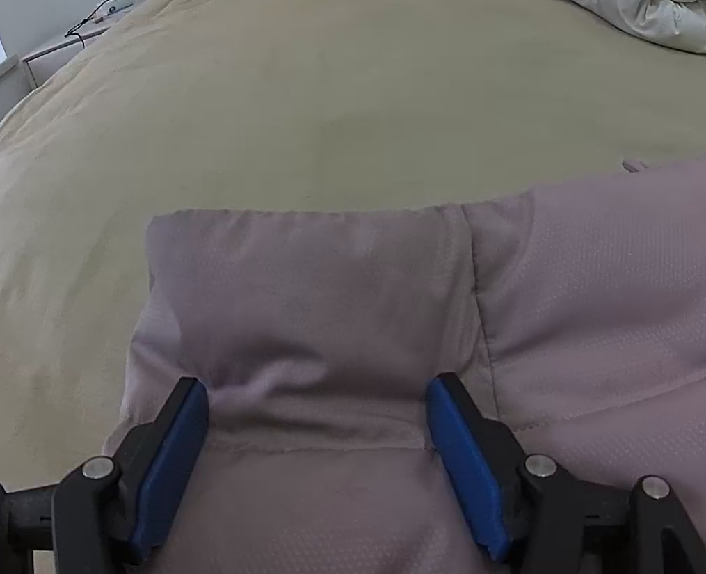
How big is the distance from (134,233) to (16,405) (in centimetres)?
11.3

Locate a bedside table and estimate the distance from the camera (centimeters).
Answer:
(60,46), 98.3 centimeters

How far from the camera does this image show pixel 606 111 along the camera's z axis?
304mm

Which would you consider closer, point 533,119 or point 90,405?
point 90,405

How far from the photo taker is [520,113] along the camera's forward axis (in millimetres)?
291

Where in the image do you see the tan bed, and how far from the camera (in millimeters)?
[312,81], 335 millimeters

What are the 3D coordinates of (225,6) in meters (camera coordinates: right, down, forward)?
(-0.219, -0.503, 0.621)

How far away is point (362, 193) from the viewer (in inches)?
8.91

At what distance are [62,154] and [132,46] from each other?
332 mm

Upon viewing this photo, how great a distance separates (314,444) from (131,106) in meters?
0.359

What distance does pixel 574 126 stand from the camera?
11.06 inches

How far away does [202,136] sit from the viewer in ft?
0.918

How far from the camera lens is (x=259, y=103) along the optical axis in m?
0.310

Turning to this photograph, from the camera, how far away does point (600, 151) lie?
0.258 m

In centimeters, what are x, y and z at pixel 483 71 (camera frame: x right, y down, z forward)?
(12.6, -19.8, 34.9)

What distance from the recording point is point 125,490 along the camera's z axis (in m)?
0.066

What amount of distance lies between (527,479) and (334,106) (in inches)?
11.31

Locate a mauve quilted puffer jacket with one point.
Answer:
[556, 290]

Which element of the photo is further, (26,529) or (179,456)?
(179,456)

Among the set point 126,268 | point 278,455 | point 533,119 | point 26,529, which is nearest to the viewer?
point 26,529
